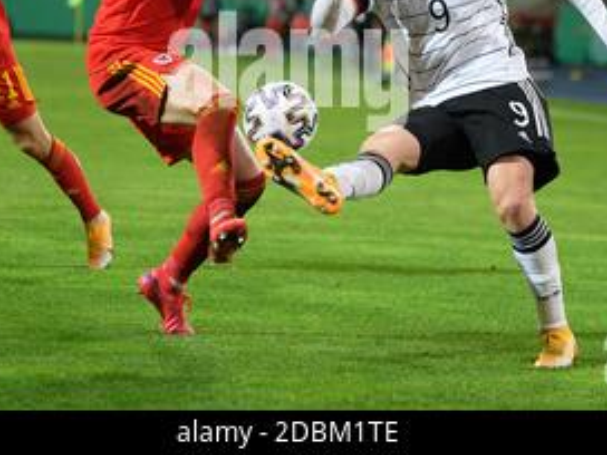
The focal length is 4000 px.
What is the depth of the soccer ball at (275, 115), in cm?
1734.4
